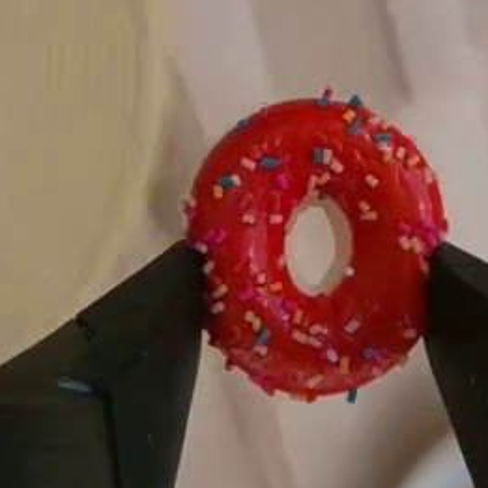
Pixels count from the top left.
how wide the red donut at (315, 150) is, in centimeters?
roughly 4.0 cm
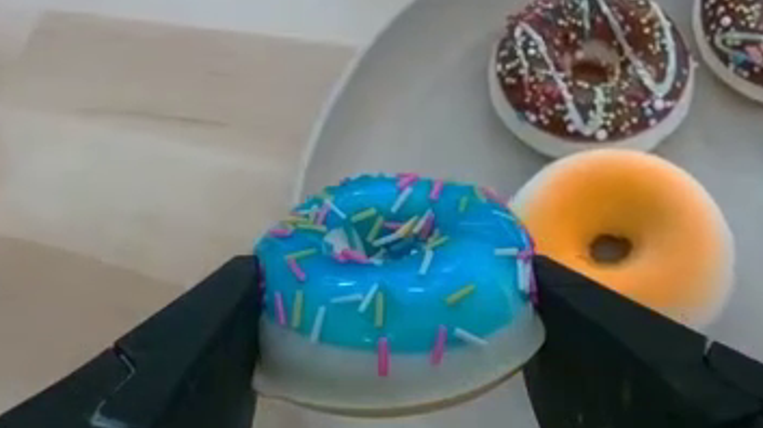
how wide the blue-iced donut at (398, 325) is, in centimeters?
roughly 3.5 cm
